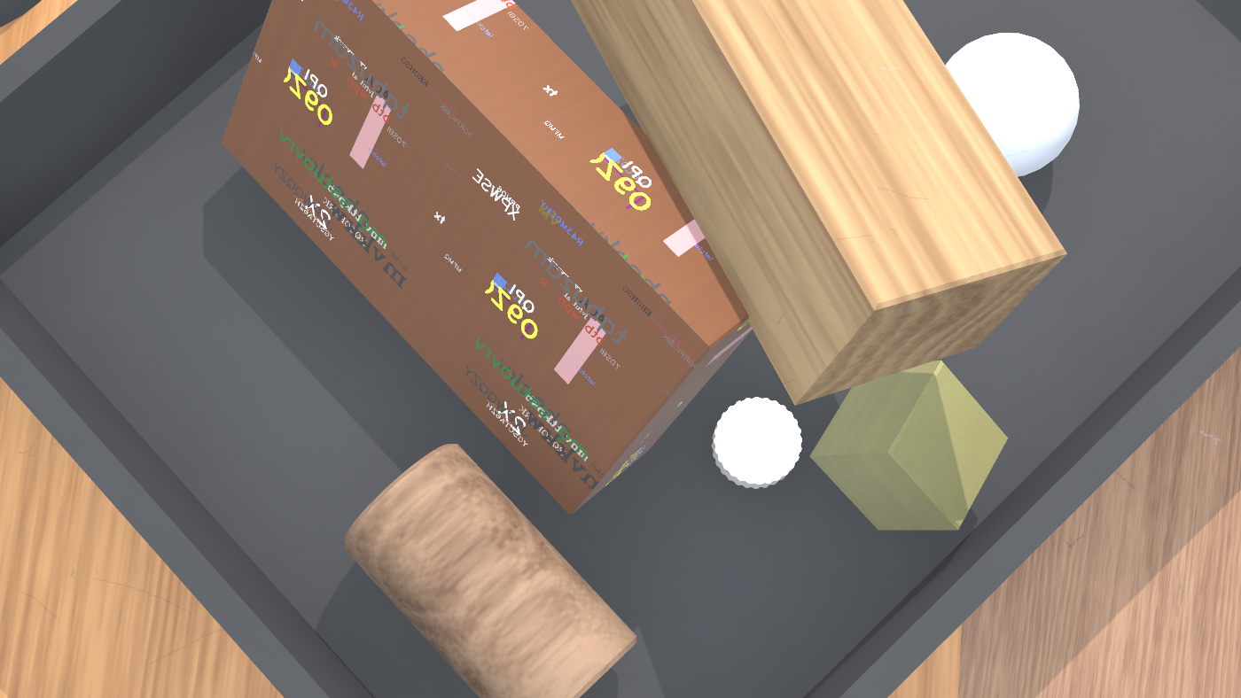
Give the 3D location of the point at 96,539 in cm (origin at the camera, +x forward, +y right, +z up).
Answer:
(51.0, -16.6, -6.1)

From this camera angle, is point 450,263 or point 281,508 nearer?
point 450,263

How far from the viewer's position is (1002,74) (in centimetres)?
48.9

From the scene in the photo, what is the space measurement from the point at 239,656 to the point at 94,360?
0.350 ft

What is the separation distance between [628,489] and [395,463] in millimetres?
75

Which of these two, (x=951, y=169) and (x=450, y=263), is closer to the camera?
(x=951, y=169)

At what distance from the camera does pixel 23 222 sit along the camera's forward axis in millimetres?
524

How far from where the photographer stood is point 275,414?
51.5cm

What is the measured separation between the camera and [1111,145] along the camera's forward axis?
0.532 meters

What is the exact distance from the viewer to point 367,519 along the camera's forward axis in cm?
46.5

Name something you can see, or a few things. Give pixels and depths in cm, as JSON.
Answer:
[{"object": "cylinder", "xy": [485, 583], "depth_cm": 45.9}, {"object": "cube", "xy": [910, 449], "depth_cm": 46.1}]

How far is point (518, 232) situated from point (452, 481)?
7.9 centimetres

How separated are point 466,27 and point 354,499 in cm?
15.7

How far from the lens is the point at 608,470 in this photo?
1.529 feet

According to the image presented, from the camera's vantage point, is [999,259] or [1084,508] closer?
[999,259]

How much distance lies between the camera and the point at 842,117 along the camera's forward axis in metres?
0.410

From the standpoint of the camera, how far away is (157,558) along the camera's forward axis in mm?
509

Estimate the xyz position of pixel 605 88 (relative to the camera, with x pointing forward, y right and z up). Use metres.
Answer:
(0.536, -0.005, 0.087)
